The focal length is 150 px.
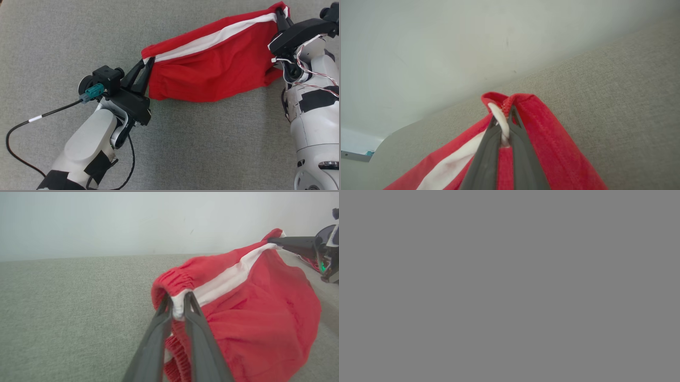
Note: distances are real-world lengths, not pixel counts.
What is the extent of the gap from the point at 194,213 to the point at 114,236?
9.26 inches

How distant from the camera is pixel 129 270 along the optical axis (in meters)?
0.23

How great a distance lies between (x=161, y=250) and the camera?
1.517ft

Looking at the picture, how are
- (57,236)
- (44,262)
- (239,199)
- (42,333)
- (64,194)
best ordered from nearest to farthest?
(42,333) < (44,262) < (64,194) < (57,236) < (239,199)

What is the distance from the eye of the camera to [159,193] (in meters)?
0.36

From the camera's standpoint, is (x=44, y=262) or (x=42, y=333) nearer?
(x=42, y=333)

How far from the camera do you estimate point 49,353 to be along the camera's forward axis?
12.2 cm

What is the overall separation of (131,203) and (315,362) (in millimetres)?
447

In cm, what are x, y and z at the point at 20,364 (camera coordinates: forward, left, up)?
(11.3, 12.3, -6.3)

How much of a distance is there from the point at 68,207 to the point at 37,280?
0.23 meters

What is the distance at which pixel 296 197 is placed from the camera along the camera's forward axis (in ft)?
1.59

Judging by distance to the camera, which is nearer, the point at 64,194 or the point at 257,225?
the point at 64,194

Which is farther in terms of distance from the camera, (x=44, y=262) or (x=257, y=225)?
(x=257, y=225)

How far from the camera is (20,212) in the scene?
306 millimetres

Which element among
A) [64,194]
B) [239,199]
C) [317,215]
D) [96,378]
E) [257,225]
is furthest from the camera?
[317,215]

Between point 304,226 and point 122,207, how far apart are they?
2.455 feet

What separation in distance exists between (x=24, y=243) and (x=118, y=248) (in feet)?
0.71

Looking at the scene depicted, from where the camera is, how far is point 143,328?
0.15m

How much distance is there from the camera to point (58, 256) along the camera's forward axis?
1.262 ft

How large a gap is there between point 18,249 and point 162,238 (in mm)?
364

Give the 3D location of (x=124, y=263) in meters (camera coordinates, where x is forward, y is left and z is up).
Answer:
(0.257, 0.079, 0.042)

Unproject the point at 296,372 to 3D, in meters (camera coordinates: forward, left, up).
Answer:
(0.131, -0.129, -0.088)

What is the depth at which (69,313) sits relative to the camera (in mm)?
155
